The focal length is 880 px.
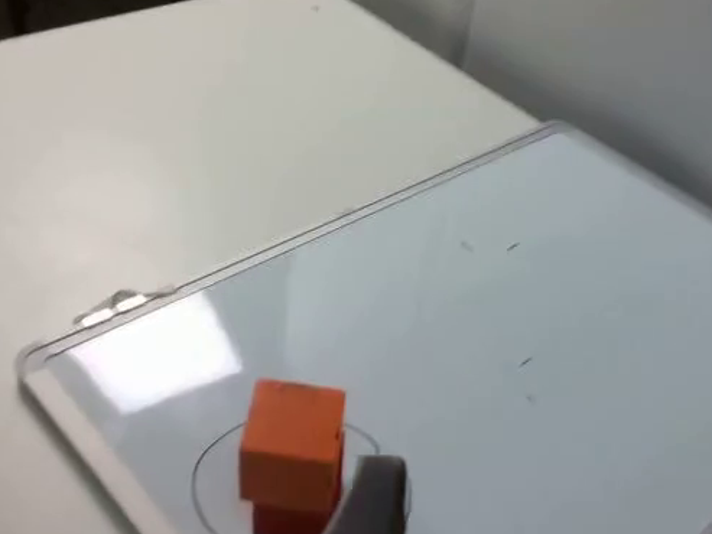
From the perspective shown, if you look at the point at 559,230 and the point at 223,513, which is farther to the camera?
the point at 559,230

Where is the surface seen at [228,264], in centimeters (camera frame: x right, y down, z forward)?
(-10.2, -0.2, 70.9)

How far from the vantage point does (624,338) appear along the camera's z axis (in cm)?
69.3

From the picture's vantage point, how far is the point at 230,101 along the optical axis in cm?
90.6

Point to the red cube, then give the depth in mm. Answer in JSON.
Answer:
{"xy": [283, 520], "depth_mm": 513}

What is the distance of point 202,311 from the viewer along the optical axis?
667 mm

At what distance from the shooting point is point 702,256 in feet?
2.578

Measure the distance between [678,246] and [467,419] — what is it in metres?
0.307

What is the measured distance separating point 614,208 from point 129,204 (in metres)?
0.442

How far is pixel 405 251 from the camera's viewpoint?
0.745 metres

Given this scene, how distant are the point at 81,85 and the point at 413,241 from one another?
38.3 cm

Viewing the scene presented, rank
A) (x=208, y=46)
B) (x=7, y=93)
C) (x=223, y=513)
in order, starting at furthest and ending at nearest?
1. (x=208, y=46)
2. (x=7, y=93)
3. (x=223, y=513)

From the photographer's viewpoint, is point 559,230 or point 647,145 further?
point 647,145

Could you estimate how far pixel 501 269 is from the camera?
74.1 cm

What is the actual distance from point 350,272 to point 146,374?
0.617 feet

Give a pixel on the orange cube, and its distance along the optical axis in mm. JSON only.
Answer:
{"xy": [293, 439], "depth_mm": 459}

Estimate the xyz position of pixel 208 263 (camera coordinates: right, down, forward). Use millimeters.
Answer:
(-119, -3, 716)

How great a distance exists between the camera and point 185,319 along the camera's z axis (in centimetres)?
65.7

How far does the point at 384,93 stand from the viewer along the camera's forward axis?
95.6 cm
